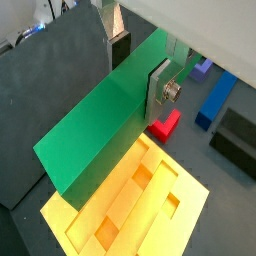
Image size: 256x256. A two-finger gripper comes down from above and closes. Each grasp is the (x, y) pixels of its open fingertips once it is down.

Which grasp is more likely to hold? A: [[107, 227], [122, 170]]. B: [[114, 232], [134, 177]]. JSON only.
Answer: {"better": "B", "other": "slips"}

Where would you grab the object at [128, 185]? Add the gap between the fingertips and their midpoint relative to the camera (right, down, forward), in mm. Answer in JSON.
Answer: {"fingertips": [[114, 191], [136, 216]], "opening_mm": 56, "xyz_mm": [1, 108, 301]}

